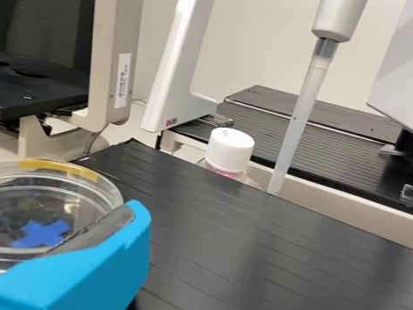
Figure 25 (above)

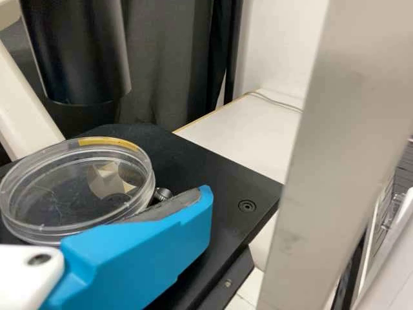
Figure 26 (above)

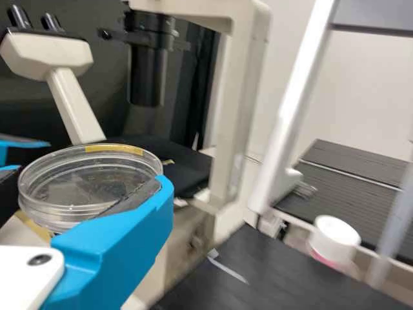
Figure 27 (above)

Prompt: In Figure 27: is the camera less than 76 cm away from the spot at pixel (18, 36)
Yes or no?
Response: yes

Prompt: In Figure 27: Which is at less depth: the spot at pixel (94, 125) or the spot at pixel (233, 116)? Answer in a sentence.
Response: Pretty sure it's the spot at pixel (233, 116).

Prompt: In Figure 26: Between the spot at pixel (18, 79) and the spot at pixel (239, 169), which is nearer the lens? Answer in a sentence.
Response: The nearer one is the spot at pixel (239, 169).

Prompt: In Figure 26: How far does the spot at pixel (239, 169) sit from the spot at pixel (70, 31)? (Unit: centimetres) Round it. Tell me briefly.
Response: Straight line: 14 cm.

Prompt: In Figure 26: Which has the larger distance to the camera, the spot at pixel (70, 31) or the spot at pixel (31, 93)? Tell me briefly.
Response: The spot at pixel (31, 93).

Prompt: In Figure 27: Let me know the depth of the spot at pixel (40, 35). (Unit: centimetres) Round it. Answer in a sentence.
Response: I'd say 44 cm.

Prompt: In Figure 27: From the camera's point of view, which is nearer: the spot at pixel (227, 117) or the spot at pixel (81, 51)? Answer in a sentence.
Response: The spot at pixel (227, 117) is closer.

